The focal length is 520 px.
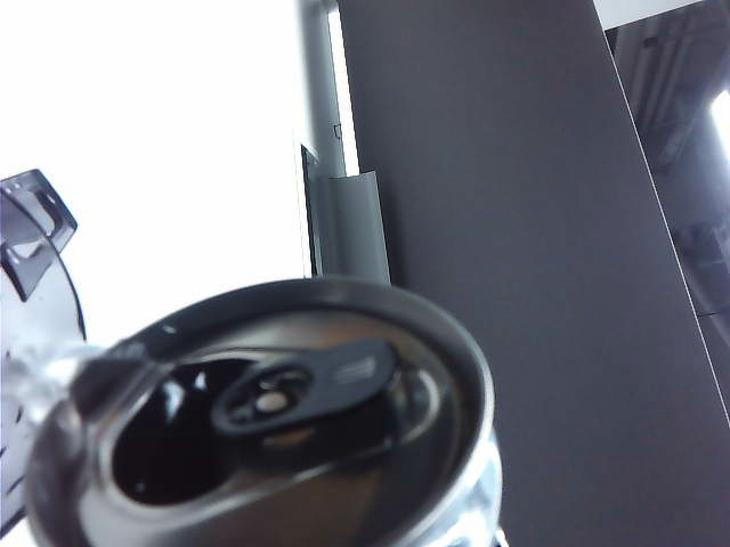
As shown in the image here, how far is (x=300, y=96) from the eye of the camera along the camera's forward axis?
1.934 feet

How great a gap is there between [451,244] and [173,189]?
0.337m

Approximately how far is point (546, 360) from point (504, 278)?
9.5cm

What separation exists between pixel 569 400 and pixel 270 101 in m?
0.408

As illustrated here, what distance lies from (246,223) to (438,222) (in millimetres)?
261

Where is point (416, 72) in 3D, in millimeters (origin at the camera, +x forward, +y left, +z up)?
(661, -58, 254)

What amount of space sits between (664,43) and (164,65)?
4.976m

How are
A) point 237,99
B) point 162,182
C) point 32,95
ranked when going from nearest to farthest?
point 32,95 → point 162,182 → point 237,99

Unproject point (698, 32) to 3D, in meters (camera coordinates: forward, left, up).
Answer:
(3.909, -2.468, 1.809)

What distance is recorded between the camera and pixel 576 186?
551 mm

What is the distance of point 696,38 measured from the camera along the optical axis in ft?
12.997

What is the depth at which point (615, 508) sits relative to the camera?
1.519 ft

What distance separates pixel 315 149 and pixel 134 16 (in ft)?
0.937

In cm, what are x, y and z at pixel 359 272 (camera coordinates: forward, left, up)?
(58.1, 1.3, -0.1)

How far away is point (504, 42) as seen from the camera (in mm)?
626

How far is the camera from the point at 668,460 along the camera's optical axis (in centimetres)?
45.9

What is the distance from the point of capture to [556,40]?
60.3cm

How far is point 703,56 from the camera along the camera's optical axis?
4.034 metres

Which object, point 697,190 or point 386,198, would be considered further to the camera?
point 697,190

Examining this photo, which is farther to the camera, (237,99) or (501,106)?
(501,106)

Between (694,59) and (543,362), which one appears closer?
(543,362)

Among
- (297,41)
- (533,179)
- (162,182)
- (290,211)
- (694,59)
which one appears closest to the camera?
(162,182)

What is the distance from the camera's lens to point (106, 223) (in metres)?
0.265
